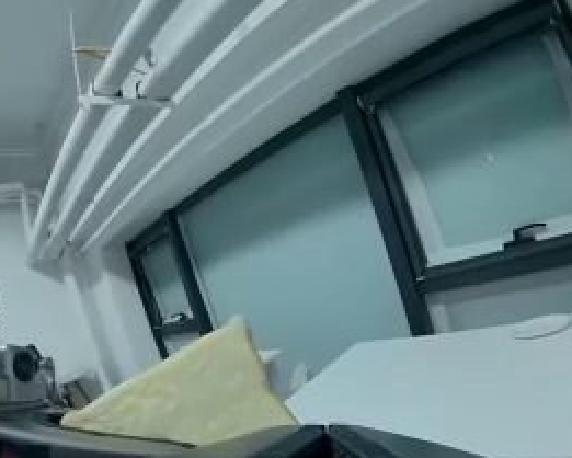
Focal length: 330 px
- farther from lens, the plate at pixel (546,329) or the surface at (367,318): the surface at (367,318)
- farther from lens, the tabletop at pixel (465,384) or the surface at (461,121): the surface at (461,121)
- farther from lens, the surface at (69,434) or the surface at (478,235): the surface at (478,235)
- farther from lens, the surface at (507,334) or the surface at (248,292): the surface at (248,292)
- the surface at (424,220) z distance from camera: 131.2 centimetres
